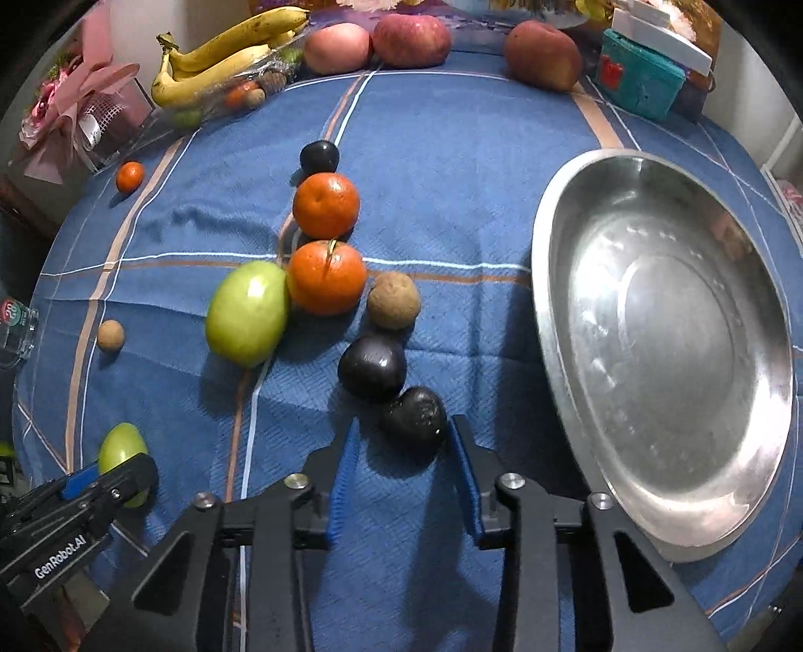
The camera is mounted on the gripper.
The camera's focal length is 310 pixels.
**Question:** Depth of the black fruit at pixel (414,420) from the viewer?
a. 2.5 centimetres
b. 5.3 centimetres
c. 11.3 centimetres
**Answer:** c

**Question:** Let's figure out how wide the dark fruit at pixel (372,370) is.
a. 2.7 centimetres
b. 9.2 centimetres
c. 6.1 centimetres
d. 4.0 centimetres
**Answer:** a

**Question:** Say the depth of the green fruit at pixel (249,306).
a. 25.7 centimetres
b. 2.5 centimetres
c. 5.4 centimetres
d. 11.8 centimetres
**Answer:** d

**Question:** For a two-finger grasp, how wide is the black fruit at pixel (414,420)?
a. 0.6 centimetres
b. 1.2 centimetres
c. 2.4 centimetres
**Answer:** c

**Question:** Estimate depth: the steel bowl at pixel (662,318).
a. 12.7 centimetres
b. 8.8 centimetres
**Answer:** a

